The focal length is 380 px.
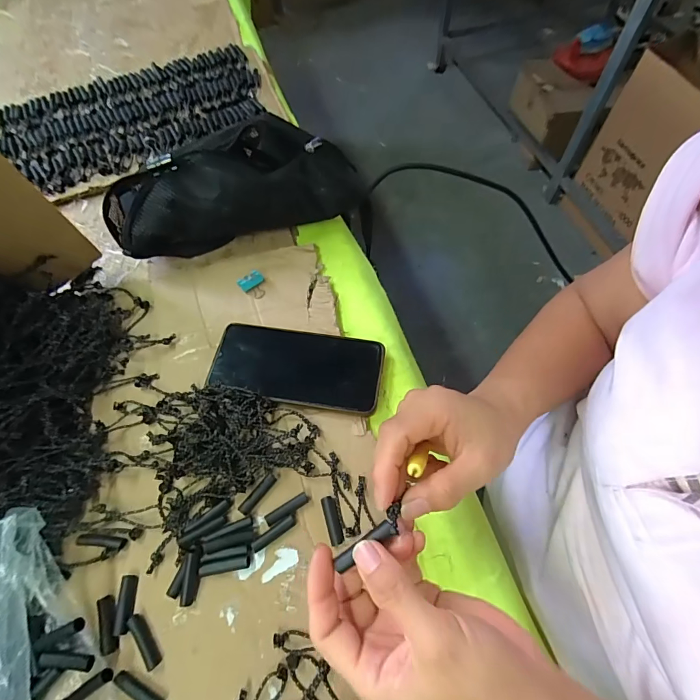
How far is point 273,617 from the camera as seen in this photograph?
0.926ft

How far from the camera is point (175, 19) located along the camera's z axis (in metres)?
0.712

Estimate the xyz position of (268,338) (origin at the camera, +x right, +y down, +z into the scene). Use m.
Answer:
(-0.080, -0.011, 0.379)

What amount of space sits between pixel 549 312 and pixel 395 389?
160 millimetres

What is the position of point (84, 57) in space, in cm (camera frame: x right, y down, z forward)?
(-47.3, -52.2, 68.1)

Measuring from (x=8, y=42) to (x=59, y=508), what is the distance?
92.2cm

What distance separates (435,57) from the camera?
190.7 centimetres

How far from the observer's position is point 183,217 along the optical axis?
39.5cm

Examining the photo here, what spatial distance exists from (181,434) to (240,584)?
12.9 cm

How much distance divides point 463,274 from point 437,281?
0.336ft

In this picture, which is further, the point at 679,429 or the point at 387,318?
the point at 387,318

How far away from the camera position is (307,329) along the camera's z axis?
15.48 inches

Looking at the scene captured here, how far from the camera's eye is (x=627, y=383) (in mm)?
230

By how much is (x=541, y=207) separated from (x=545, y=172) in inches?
6.70

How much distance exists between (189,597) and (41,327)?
281 mm

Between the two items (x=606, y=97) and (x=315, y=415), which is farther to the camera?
(x=606, y=97)

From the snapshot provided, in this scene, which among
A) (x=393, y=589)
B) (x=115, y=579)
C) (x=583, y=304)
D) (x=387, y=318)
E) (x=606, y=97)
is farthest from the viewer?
(x=606, y=97)

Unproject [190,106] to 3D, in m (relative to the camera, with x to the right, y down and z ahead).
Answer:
(-0.239, -0.363, 0.572)

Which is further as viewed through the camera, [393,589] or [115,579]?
[115,579]

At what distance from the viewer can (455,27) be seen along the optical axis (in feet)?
6.050

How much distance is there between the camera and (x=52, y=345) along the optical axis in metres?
0.358

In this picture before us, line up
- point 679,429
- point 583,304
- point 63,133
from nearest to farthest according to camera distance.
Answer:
point 679,429 < point 583,304 < point 63,133

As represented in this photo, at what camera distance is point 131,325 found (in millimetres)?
405
